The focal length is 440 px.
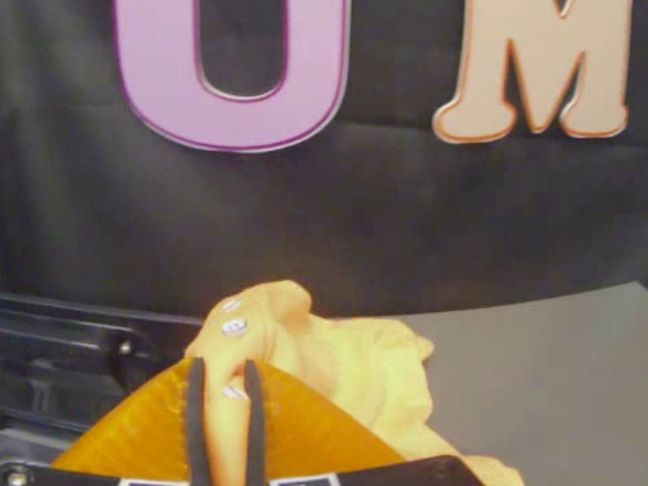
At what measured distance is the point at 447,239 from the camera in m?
0.581

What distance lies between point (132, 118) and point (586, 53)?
56.8 cm

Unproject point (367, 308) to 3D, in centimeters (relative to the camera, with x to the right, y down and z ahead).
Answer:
(6.4, 10.8, 62.8)

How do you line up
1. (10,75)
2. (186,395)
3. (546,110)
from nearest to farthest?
(186,395) < (10,75) < (546,110)

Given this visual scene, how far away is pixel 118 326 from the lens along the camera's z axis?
31.6cm

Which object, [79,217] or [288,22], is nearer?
[288,22]

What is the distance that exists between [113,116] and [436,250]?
45.4 centimetres

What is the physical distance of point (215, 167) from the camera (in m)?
0.500

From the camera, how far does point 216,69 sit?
17.11 inches

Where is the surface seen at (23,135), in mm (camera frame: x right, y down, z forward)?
(-361, -142, 435)

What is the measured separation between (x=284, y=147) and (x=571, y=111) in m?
0.371

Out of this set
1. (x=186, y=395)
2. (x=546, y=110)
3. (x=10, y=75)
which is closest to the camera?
(x=186, y=395)

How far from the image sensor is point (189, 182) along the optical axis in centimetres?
50.7

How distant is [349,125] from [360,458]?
17.38 inches

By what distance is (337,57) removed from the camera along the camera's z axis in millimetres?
431

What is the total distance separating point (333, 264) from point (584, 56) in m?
0.448

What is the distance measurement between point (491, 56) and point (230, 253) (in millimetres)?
417

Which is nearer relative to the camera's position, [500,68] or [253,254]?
[500,68]

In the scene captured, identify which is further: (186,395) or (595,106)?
(595,106)

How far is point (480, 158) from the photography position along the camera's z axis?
516mm

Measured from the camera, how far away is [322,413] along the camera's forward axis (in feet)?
0.365

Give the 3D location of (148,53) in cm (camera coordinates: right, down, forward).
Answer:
(-18.5, -23.5, 41.4)

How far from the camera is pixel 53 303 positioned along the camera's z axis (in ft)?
0.998
